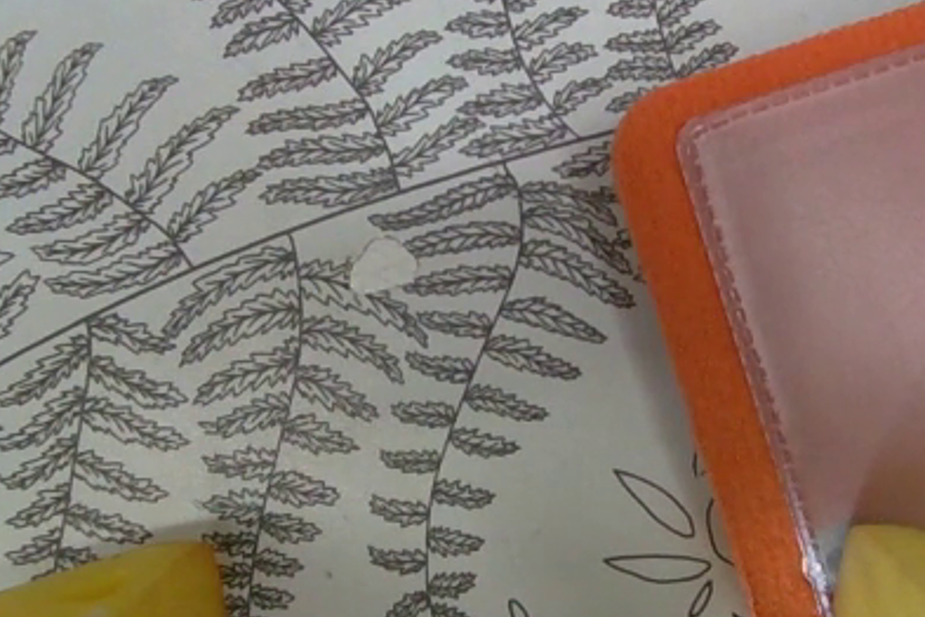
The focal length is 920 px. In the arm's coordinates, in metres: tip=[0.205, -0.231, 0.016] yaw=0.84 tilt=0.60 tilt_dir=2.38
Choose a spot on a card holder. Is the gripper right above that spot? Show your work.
Card holder: pixel (916, 231)
Spot straight below the gripper: (531, 572)
Offset right in the image ≈ 0.042 m
Offset up in the image ≈ 0.035 m
Image right, in the arm's axes = (cos(yaw), sin(yaw)) = (cos(0.84), sin(0.84)) = (0.667, 0.745)
Image up, in the arm's axes = (-sin(yaw), cos(yaw)) = (-0.745, 0.667)
Move = offset right × image right + offset up × image up = 0.042 × (0.667, 0.745) + 0.035 × (-0.745, 0.667) = (0.002, 0.055) m
Goal = tip + move = (0.205, -0.231) + (0.002, 0.055) = (0.207, -0.176) m
Distance to move = √(0.002² + 0.055²) = 0.055 m
Lined up (within 0.02 m)? 0.055 ≥ 0.02, so no
